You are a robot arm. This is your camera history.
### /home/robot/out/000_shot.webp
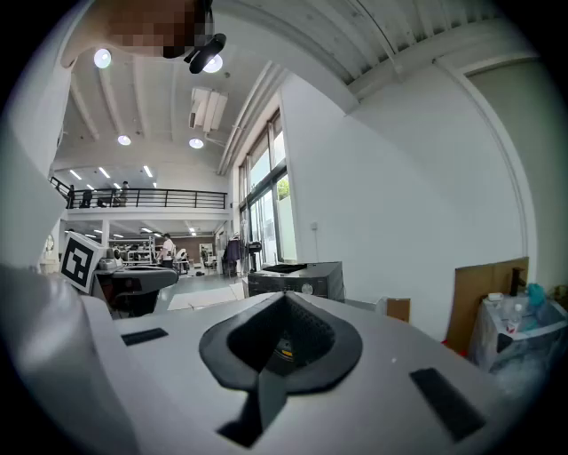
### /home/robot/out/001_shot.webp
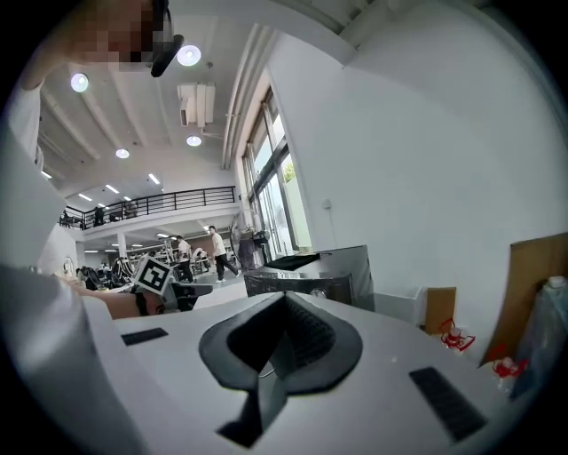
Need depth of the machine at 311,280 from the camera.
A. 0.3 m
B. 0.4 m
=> B
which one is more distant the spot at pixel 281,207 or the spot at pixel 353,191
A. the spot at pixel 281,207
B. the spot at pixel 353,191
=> A
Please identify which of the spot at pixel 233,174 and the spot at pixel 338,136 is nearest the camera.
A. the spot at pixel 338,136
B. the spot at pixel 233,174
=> A
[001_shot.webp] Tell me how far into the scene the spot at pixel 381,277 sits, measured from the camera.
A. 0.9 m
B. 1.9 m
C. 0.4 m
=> A
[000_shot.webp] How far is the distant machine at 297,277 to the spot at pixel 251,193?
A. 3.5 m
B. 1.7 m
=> A
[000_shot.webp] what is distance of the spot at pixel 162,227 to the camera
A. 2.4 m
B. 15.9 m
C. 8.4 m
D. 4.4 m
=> D
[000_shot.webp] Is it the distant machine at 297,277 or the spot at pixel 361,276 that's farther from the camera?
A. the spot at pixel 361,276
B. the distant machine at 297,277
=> A
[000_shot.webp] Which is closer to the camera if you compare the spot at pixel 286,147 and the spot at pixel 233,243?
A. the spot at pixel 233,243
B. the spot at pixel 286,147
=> B
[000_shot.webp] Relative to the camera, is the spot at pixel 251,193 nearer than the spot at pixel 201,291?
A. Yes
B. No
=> B
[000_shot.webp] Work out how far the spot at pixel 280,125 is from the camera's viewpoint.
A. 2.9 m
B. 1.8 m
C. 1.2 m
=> A
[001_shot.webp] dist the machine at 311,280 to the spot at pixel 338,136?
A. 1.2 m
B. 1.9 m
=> A
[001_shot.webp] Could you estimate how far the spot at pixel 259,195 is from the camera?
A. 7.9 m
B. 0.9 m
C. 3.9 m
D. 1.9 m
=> C
